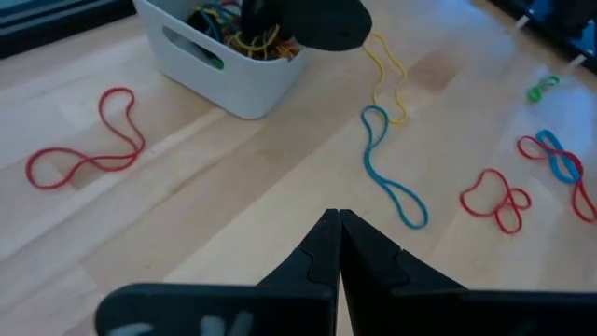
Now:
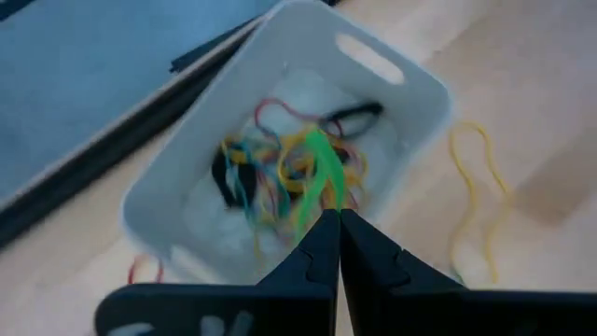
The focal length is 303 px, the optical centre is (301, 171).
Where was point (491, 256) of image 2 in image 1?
[400, 104]
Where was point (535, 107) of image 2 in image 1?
[409, 31]
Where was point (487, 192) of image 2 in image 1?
[389, 70]
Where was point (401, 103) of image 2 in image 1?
out of view
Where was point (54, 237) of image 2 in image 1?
[20, 70]
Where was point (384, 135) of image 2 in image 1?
hidden
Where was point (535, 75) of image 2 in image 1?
[405, 16]
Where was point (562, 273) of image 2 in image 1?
[446, 116]
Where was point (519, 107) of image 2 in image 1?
[399, 30]
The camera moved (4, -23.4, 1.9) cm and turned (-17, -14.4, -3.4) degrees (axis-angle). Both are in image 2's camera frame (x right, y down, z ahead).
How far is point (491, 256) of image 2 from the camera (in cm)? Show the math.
Match in image 1: (400, 104)
Lens distortion: small
With the camera's turn undone = (400, 104) rotated by (17, 14.4, 3.4) degrees = (523, -8)
Disparity in y = -8 - 256 = -264 px
Pixels from centre = -8 - 171 = -179 px
Depth = (focal length · move down - pixels from centre · move ahead) / disparity = (303 · (-23.4) - (-179) · 1.9) / (-264) = (-7090.2 - (-340.1)) / (-264) = -6750.1 / (-264) = 25.6 cm
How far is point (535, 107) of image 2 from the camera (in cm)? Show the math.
Match in image 1: (409, 31)
Lens distortion: small
With the camera's turn undone = (409, 31) rotated by (17, 14.4, 3.4) degrees = (563, -126)
Disparity in y = -126 - 107 = -233 px
Pixels from centre = -126 - 171 = -297 px
Depth = (focal length · move down - pixels from centre · move ahead) / disparity = (303 · (-23.4) - (-297) · 1.9) / (-233) = (-7090.2 - (-564.3)) / (-233) = -6525.9 / (-233) = 28.0 cm
